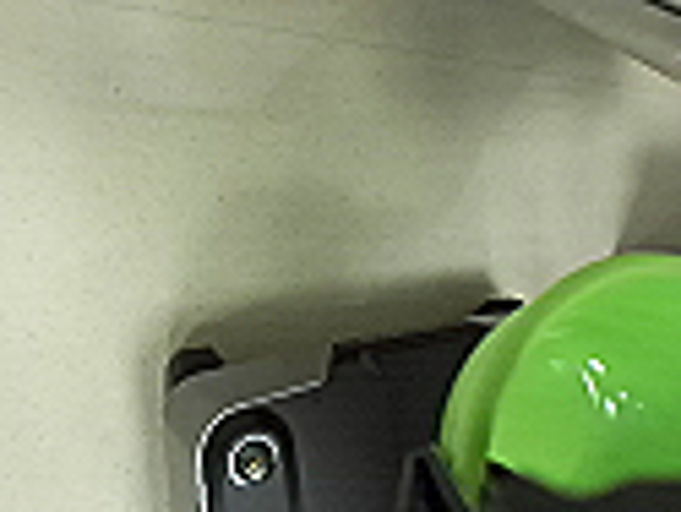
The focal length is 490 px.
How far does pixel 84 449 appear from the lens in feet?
2.361

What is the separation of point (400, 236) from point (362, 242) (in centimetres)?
8.3

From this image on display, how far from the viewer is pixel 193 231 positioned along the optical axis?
78.0 centimetres

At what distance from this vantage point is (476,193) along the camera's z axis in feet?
3.334

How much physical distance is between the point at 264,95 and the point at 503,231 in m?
0.567

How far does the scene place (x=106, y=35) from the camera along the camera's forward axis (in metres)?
0.743

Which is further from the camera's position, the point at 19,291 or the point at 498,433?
the point at 19,291

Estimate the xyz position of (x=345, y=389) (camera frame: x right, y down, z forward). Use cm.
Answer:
(0.7, 15.6, 57.6)

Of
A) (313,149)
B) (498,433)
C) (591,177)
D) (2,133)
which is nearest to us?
(498,433)

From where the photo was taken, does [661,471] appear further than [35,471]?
No

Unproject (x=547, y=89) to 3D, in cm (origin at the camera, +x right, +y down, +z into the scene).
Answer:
(47.3, -38.0, 111.0)

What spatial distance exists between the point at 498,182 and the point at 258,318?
58.5 cm

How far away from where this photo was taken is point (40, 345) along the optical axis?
2.310 feet

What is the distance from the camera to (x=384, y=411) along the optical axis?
23.03 inches

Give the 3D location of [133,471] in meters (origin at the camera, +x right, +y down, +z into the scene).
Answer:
(-0.305, 0.318, 0.741)

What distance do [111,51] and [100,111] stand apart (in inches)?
3.63

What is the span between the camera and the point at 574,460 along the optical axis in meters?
0.170

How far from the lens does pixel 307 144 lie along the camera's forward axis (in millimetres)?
862

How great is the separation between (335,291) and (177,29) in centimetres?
49.2

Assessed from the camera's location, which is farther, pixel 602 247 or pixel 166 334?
pixel 602 247

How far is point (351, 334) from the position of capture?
0.880 meters

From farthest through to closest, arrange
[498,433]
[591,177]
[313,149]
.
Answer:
1. [591,177]
2. [313,149]
3. [498,433]

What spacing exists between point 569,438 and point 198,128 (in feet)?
2.426
